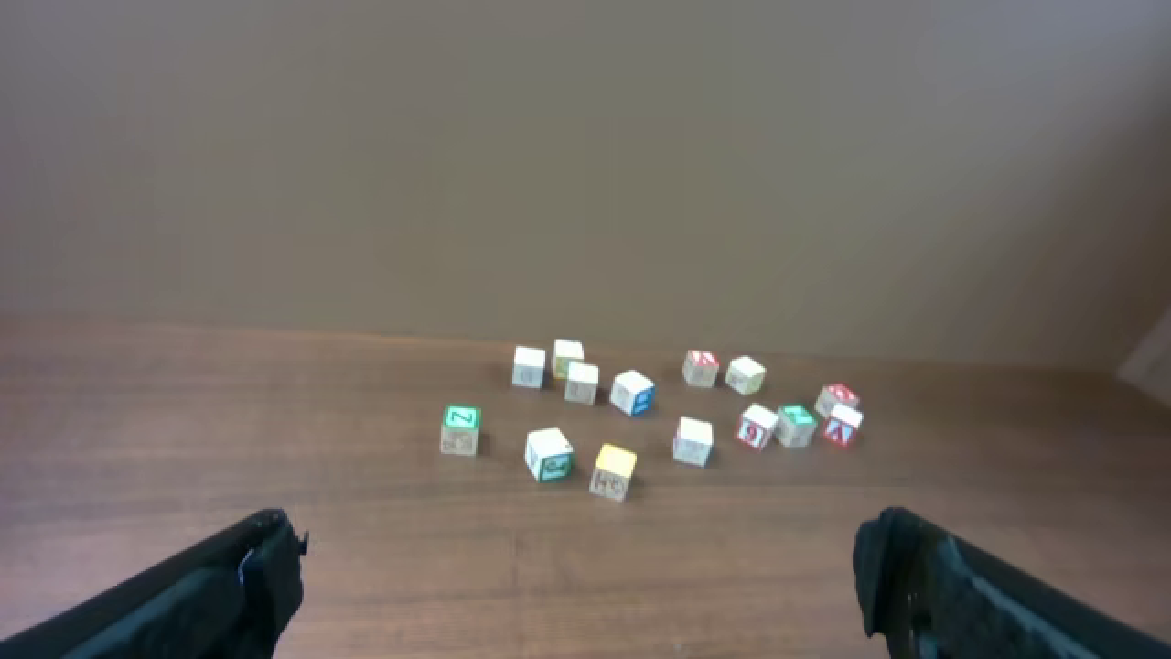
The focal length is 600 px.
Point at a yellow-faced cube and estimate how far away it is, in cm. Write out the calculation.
Position in the image: (615, 458)
Opposite edges: (604, 497), (621, 449)
Size in the image = √((621 − 604)² + (497 − 449)²) = 51 px
Physical size ≈ 4.2 cm
Depth = focal length × physical size / size in the image = 600 × 4.2 / 51 = 49.4 cm
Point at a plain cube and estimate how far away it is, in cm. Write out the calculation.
Position in the image: (546, 449)
Opposite edges: (548, 429), (548, 480)
Size in the image = 480 − 429 = 51 px
Physical size ≈ 4.3 cm
Depth = focal length × physical size / size in the image = 600 × 4.3 / 51 = 50.6 cm
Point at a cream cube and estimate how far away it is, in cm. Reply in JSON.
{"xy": [745, 372], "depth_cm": 66.0}
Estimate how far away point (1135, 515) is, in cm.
60.1
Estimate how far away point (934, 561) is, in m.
0.08
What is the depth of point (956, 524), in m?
0.54
